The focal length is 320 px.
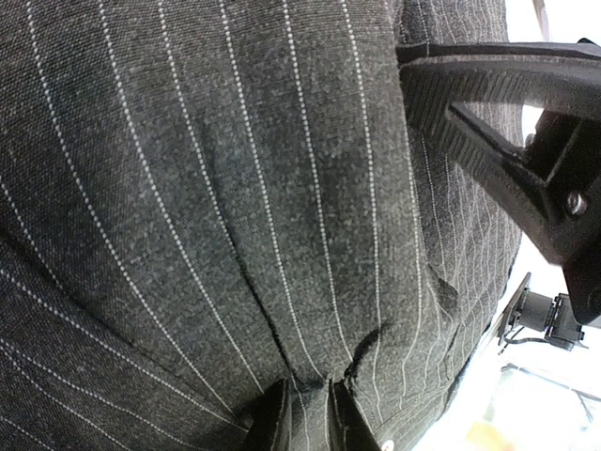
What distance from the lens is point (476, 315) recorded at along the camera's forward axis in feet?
0.578

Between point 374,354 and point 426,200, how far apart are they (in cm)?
5.8

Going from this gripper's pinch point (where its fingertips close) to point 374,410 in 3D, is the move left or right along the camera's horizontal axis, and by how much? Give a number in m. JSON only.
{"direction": "right", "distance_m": 0.028}

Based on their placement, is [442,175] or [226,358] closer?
[226,358]

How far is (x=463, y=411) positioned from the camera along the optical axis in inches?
15.93

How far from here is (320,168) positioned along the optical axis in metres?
0.068

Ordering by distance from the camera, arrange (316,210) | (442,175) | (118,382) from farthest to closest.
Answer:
(442,175)
(316,210)
(118,382)

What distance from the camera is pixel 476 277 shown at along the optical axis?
15.7 cm

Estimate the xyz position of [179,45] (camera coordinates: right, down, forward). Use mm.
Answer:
(-22, -33, 46)

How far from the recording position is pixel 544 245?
3.19 inches

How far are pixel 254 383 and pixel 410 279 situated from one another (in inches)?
2.24

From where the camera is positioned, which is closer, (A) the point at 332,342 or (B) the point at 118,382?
(B) the point at 118,382

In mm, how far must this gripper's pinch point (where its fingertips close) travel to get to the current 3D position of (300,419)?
9

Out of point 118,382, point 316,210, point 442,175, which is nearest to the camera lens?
point 118,382

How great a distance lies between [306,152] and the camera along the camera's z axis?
0.213 ft

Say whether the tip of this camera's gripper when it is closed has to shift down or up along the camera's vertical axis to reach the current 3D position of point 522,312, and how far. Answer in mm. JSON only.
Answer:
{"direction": "down", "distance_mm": 80}

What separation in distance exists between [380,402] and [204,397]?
0.085 metres

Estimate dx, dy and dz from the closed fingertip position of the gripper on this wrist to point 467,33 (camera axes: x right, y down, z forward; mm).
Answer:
(65, -135, 9)

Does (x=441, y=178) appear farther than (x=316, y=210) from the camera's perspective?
Yes

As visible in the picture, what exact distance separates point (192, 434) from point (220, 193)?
60 mm

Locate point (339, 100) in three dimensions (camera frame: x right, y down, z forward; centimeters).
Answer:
(0.7, -2.8, 6.3)

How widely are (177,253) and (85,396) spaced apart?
3.6cm

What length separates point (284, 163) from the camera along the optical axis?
0.210 feet

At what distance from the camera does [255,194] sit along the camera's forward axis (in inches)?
2.52

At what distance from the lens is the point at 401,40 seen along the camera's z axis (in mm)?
80

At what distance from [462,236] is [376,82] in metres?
0.094

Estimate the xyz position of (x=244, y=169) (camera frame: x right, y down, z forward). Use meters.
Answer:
(-0.012, -0.012, 0.061)
